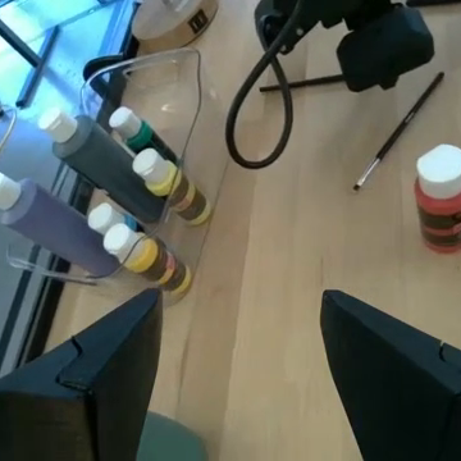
gap fingertips the lilac bottle: 316 millimeters.
lateral correction for the white cap @ [444, 161]: Right.
the white cap @ [444, 161] offset from fingertips along pointing direction: 150 millimeters.
the white cap @ [444, 161] vertical displacement from gripper boresight, wrist camera: Up: 12 millimeters.
